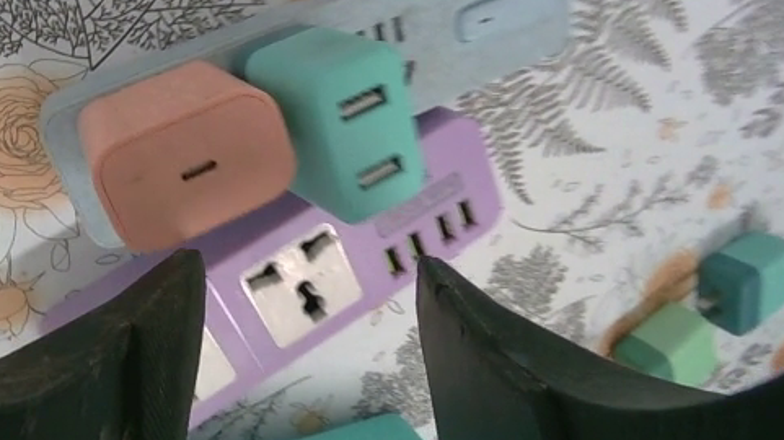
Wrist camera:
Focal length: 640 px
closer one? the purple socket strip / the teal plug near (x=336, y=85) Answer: the teal plug
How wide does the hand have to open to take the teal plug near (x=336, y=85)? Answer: 29 millimeters
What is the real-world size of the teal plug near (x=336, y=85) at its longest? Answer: 50 millimeters
